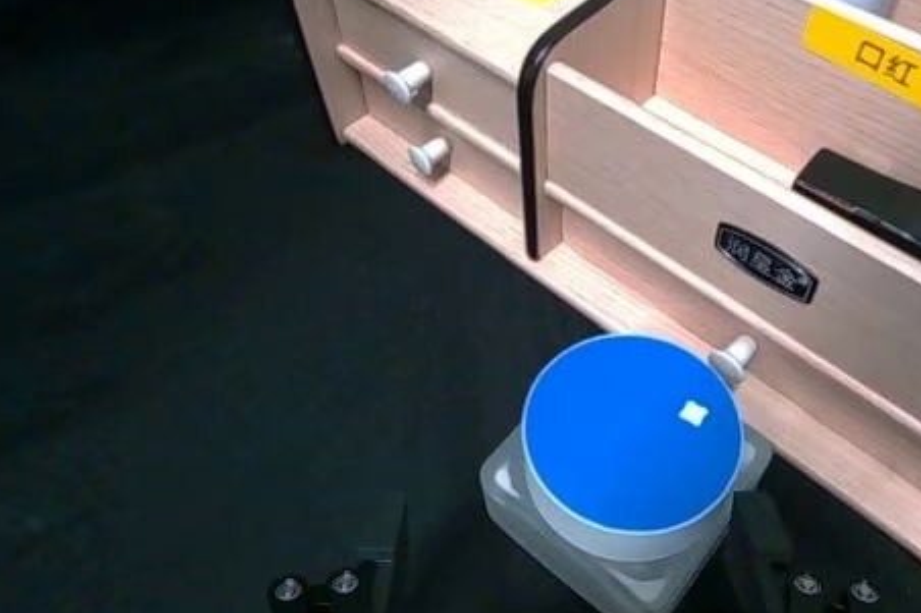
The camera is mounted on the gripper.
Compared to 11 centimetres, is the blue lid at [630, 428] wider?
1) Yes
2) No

2) No

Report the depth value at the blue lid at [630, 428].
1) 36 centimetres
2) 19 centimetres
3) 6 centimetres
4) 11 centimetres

2) 19 centimetres

